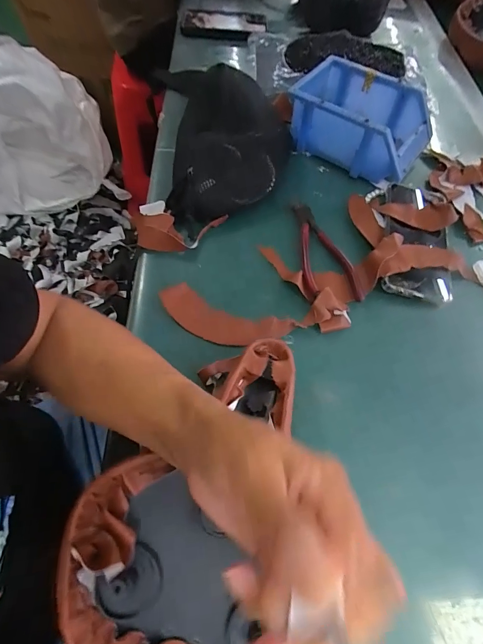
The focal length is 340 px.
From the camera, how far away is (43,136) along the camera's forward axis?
1149 mm

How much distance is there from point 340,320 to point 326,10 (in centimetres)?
72.8

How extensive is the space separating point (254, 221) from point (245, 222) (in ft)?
0.036

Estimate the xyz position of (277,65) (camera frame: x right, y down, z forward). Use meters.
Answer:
(0.062, -0.439, 0.586)

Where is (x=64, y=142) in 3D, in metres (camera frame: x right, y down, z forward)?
(-0.597, -0.603, 1.152)

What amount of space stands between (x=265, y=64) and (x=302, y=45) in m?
0.112

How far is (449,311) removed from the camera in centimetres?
37.7

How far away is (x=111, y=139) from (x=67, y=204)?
1.265 feet

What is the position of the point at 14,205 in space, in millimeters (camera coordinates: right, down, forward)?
(-841, -431, 1265)

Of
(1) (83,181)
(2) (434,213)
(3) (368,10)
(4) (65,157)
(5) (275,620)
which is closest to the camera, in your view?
(5) (275,620)

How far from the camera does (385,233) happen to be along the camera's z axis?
416 millimetres

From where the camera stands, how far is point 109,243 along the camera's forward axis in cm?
132.0

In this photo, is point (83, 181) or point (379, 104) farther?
point (83, 181)

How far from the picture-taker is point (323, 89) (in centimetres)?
49.9

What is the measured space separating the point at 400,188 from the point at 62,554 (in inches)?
20.26

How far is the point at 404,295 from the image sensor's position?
1.242 feet

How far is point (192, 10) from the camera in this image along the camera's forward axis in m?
0.721

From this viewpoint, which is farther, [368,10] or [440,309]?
[368,10]

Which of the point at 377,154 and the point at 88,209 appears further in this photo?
the point at 88,209

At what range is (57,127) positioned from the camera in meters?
1.093

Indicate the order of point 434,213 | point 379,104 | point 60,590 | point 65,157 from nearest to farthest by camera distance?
point 60,590, point 434,213, point 379,104, point 65,157

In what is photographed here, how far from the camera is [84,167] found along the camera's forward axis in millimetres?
1266

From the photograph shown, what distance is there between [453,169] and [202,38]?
0.597 metres
